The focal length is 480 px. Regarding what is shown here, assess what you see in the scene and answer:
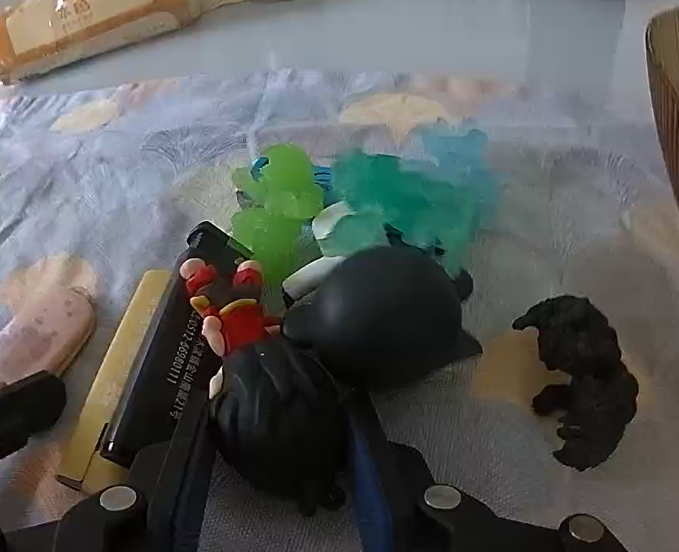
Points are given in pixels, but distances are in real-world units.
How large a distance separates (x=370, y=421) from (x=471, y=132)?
0.123m

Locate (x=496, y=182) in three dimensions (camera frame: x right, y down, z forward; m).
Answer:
(0.065, -0.038, 0.189)

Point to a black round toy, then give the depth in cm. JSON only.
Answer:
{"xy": [384, 323], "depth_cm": 11.7}

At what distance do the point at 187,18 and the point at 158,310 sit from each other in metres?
0.320

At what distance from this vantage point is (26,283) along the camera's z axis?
6.92 inches

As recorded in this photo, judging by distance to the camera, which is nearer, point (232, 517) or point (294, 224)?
point (232, 517)

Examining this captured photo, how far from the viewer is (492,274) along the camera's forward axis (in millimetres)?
160

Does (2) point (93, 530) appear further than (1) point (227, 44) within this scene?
No

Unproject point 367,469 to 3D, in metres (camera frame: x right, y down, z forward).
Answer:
(0.006, 0.038, 0.090)

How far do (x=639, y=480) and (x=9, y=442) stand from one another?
18.1cm

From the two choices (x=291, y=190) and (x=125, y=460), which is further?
(x=291, y=190)

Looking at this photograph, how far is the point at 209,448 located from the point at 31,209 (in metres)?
0.182

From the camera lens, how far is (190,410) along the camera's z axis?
106 millimetres

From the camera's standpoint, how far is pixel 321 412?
0.356 ft

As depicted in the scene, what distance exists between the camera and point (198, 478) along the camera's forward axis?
8.8 centimetres

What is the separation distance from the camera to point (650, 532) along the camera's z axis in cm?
9.8

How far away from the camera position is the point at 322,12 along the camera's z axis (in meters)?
0.345

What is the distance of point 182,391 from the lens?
0.121m
